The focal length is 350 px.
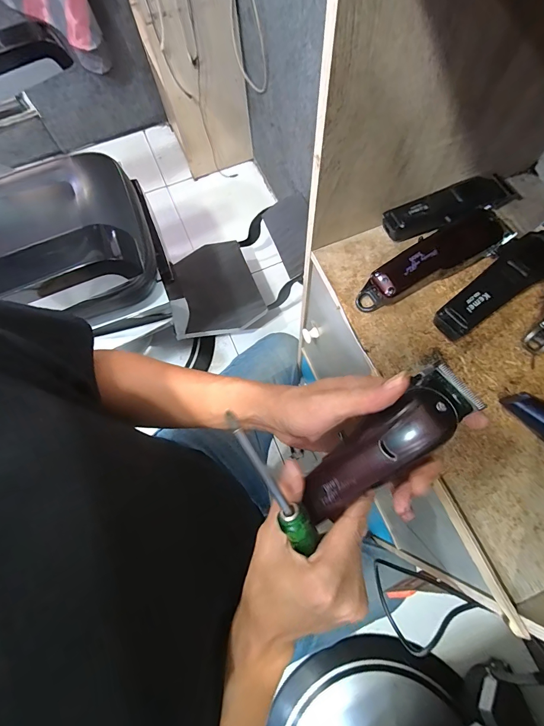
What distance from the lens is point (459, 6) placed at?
0.731ft

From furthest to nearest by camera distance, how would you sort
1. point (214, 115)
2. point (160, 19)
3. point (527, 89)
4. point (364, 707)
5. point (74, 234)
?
point (214, 115) > point (160, 19) > point (364, 707) > point (74, 234) > point (527, 89)

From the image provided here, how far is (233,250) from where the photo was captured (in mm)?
1258

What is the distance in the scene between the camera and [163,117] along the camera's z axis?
5.584 ft

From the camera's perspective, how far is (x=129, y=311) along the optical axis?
2.663 feet

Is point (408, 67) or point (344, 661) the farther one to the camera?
point (344, 661)

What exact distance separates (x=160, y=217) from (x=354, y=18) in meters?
1.470

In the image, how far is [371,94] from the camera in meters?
0.257

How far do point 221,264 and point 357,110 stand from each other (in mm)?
1034

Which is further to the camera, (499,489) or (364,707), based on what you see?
(364,707)

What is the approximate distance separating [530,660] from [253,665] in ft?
3.812

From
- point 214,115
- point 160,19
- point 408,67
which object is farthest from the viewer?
point 214,115

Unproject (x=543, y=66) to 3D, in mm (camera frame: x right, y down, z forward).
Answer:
(227, -248, 296)

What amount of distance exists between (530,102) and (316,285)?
28.1cm

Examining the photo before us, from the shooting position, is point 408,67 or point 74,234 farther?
point 74,234

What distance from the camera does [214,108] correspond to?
4.493 ft

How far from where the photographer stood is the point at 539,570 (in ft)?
0.956

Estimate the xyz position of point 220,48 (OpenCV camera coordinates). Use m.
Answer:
(-0.173, -1.058, 1.193)

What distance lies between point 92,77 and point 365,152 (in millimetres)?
1703

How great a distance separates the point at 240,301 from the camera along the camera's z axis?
4.069ft

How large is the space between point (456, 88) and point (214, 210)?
55.83 inches

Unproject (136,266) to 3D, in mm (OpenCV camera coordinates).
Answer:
(-218, -154, 567)

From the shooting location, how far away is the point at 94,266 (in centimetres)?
53.6
